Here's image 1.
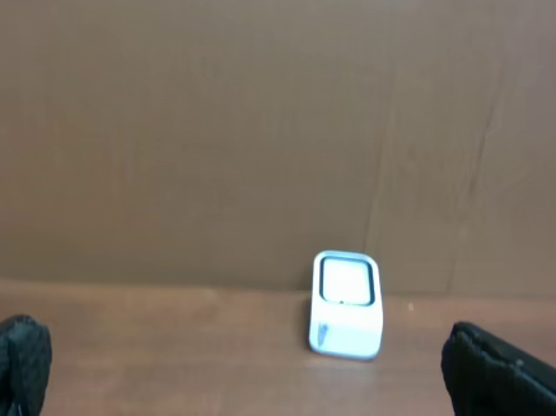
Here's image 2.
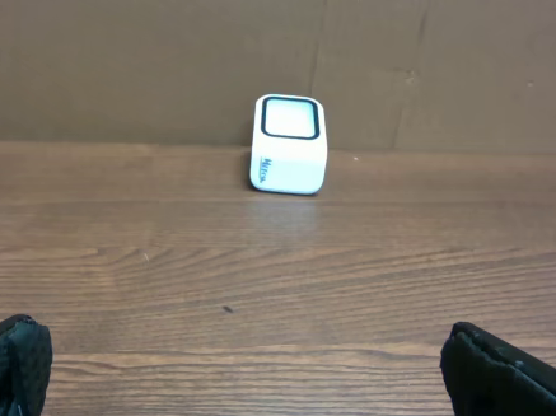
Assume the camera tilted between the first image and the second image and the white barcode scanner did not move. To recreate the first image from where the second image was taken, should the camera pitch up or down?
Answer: up
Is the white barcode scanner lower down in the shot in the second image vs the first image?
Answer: no
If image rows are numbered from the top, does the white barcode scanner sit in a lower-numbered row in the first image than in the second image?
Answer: no
